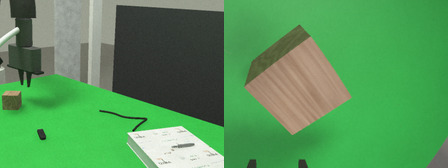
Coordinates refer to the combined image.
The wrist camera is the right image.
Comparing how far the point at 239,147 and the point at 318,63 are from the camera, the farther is the point at 239,147.
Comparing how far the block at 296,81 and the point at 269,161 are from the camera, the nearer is the block at 296,81.
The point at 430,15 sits 14.2cm from the camera.
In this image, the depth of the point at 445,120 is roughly 20.4cm.
